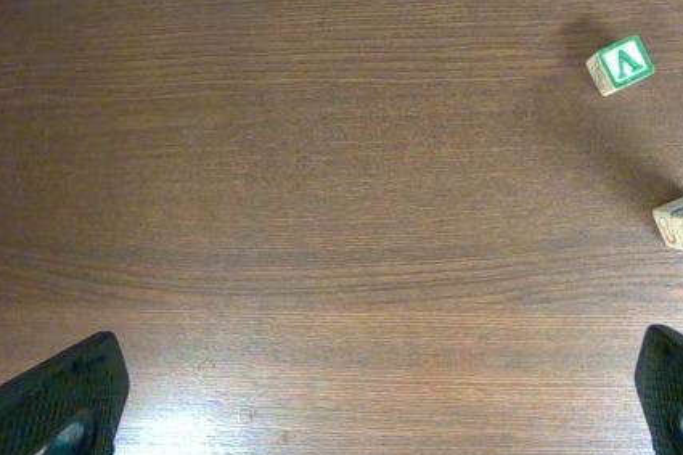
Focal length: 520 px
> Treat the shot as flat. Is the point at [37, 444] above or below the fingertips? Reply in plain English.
The point at [37, 444] appears below the fingertips in the shot.
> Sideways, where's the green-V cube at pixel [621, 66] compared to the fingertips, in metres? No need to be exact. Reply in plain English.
Lining my fingers up with the green-V cube at pixel [621, 66] takes a sideways move of 0.16 metres to the right.
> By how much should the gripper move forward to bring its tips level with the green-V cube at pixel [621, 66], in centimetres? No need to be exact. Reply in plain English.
The approach depth from the fingertips to the green-V cube at pixel [621, 66] is about 28 centimetres.
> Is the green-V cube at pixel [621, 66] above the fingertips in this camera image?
Yes.
